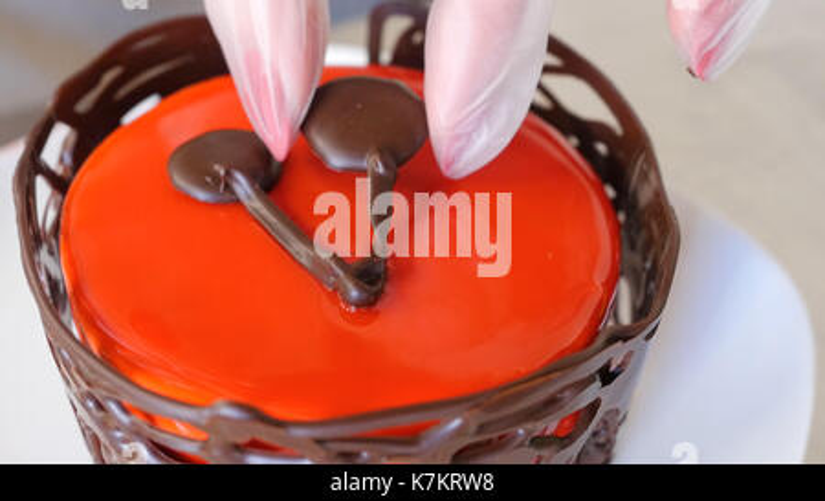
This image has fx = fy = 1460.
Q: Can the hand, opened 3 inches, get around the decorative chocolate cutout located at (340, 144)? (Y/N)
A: Y.
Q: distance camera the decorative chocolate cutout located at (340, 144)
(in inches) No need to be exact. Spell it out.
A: Nine inches.
